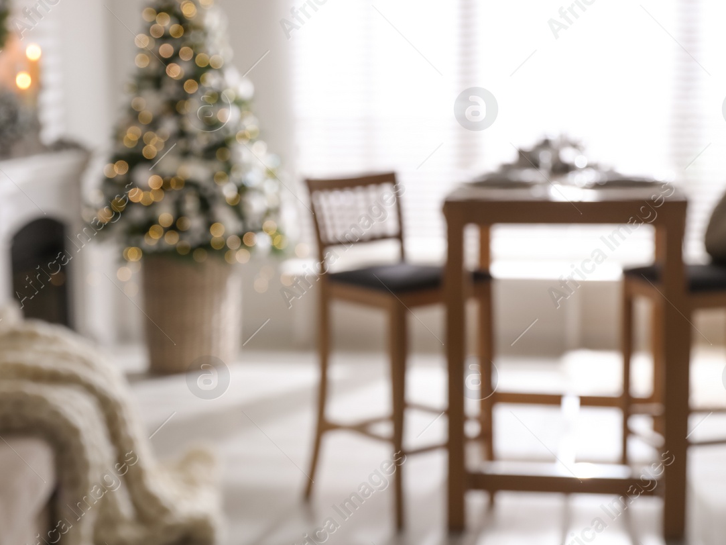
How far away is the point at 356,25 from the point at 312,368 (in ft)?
5.83

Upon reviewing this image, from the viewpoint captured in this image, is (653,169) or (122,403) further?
(653,169)

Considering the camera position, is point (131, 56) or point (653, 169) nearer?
point (653, 169)

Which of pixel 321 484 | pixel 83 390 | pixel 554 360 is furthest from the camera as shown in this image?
pixel 554 360

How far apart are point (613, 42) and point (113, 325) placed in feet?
9.80

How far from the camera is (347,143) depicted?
5.04 metres

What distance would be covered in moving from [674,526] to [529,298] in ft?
7.77

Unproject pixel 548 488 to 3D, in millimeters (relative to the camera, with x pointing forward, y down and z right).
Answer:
(2661, 589, 505)

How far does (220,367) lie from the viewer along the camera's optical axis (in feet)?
14.7

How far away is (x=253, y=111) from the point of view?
5005 millimetres

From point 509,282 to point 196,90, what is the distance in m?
1.84

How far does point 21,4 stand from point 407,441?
2.42 meters

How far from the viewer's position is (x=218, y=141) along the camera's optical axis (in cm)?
436

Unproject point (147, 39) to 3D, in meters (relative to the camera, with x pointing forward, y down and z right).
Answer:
(4.35, -1.06, -0.99)

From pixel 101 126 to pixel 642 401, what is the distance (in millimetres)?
3213

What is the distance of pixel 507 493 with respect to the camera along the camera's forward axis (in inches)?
119

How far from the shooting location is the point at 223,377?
14.4 feet

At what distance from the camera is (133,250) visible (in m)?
4.29

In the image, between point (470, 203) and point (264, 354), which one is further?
point (264, 354)

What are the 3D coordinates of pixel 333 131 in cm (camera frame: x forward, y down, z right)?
(503, -74, -16)

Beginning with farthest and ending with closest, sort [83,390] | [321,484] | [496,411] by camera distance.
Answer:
[496,411] > [321,484] > [83,390]

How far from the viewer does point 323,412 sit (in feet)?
9.63

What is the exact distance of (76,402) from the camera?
2.41m
